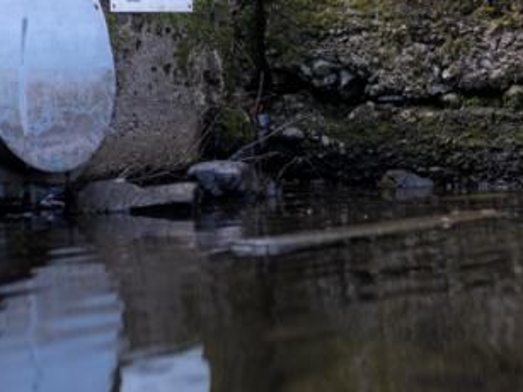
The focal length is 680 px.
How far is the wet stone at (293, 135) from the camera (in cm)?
421.5
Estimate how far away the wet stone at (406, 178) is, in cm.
382.2
